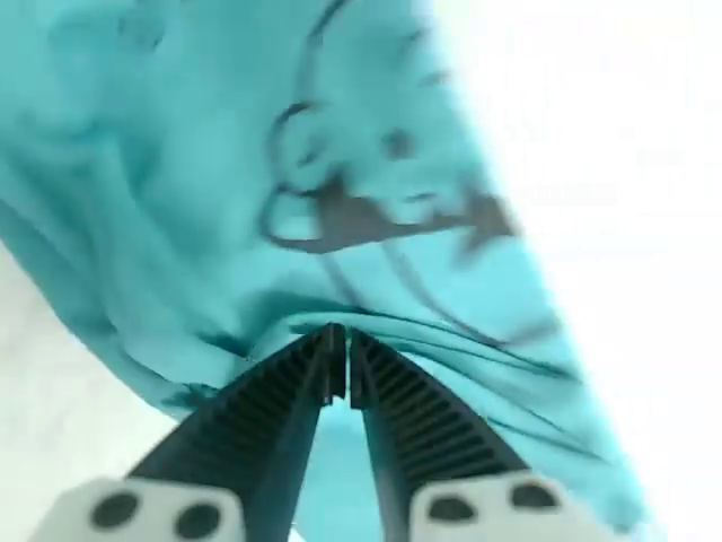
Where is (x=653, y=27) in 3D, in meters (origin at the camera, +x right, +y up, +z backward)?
(0.105, 0.090, -0.189)

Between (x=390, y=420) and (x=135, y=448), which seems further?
(x=135, y=448)

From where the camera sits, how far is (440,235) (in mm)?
179

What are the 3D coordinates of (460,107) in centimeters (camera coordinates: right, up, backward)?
(3.2, 5.8, -18.1)

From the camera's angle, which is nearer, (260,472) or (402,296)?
(260,472)

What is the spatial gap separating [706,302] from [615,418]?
0.203 ft

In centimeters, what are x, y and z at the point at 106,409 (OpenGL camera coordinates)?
(-9.1, -4.7, -17.6)

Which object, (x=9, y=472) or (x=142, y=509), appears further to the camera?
(x=9, y=472)

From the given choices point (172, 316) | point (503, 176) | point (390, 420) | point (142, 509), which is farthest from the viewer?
point (503, 176)

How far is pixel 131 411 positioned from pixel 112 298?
0.045m

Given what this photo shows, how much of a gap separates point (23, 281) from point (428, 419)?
0.466 ft

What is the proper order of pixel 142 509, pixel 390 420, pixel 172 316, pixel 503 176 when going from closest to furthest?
1. pixel 142 509
2. pixel 390 420
3. pixel 172 316
4. pixel 503 176

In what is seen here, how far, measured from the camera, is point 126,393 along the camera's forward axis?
0.176 meters

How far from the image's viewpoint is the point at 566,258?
0.652ft

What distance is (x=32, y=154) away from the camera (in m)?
0.153

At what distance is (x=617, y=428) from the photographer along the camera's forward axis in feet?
0.705

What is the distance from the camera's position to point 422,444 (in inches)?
3.61

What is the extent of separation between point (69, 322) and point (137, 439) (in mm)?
48

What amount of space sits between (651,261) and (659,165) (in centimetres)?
3.8

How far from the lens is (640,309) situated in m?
0.209

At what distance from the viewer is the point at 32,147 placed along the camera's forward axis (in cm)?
15.2

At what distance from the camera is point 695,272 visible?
211 millimetres

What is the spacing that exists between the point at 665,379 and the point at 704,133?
10.2 centimetres
